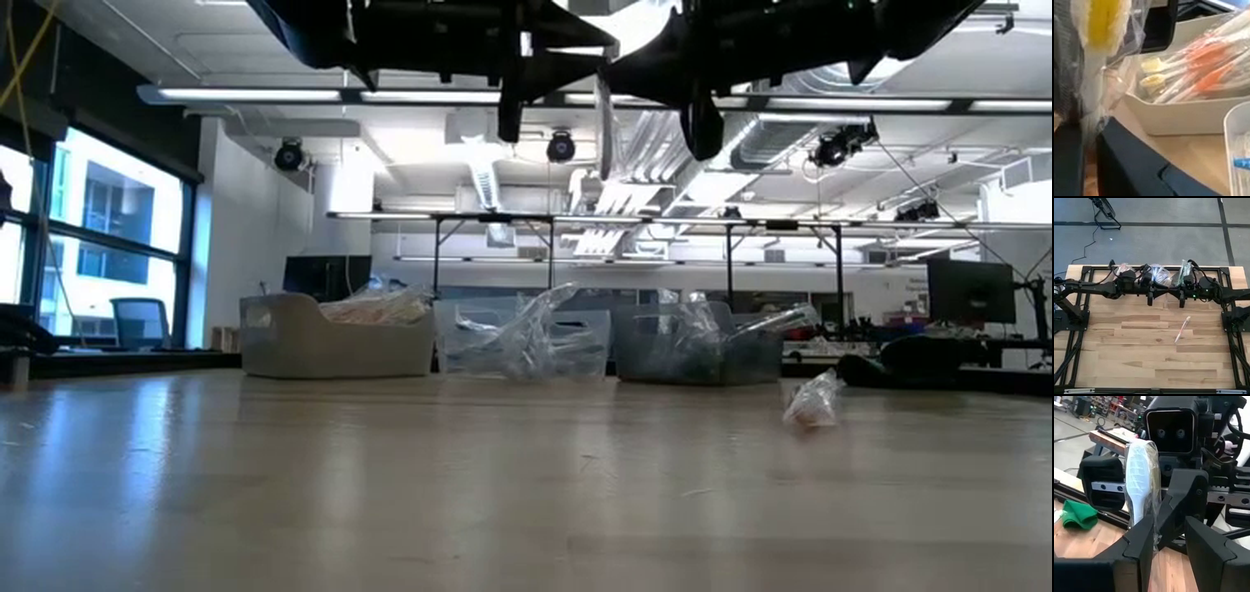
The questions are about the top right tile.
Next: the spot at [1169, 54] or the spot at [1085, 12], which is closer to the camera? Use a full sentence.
Of the spot at [1169, 54] and the spot at [1085, 12], the one in front from the camera's view is the spot at [1085, 12].
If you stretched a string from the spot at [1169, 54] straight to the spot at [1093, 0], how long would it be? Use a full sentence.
distance from the spot at [1169, 54] to the spot at [1093, 0] is roughly 17.1 inches
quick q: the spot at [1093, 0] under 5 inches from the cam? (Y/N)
Y
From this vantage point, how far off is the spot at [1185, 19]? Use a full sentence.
The z-distance from the camera to the spot at [1185, 19] is 26.6 inches.
